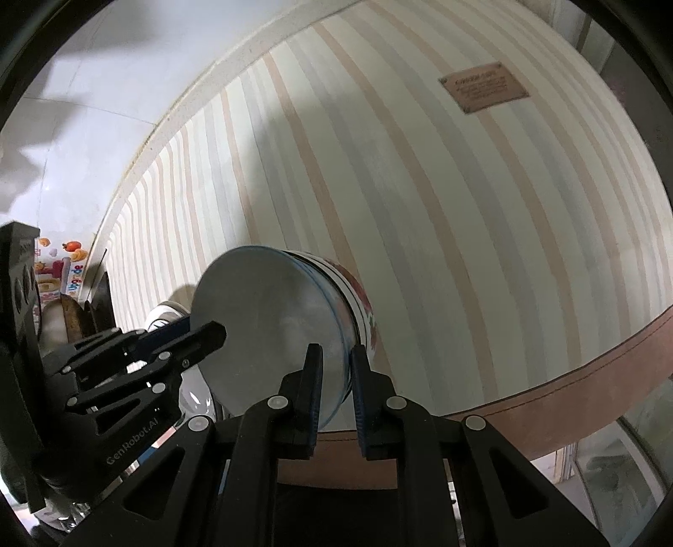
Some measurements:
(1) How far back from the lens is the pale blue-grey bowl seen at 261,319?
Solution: About 16 centimetres.
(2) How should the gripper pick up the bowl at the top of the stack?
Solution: Grip the rim gently and keep it level.
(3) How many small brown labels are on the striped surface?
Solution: There is one small brown label on the striped surface.
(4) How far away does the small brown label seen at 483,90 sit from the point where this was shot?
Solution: About 14 centimetres.
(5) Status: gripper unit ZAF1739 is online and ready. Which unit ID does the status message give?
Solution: ZAF1739
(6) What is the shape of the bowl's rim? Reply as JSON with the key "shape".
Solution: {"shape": "round"}
